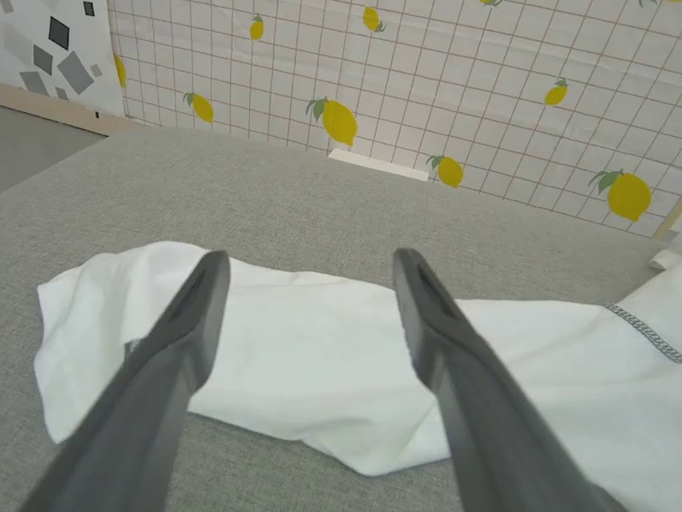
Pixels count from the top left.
What's the straight distance from the spot at [86, 176] over to the spot at [298, 373]?
A. 27.3 cm B. 43.5 cm
Answer: A
What's the straight distance from the spot at [294, 253] over to the spot at [374, 366]?
A. 10.7 cm B. 18.1 cm
Answer: A
What's the straight distance from the spot at [456, 235] over to the spot at [134, 20]?
A. 94.5 cm B. 17.5 cm C. 53.9 cm D. 30.7 cm
Answer: A
Report the depth value at the spot at [456, 235].
A. 50.3 cm B. 33.8 cm C. 22.7 cm D. 15.3 cm
Answer: B
depth check: the spot at [294, 253] vs the spot at [134, 20], which is farther
A. the spot at [294, 253] B. the spot at [134, 20]
Answer: B
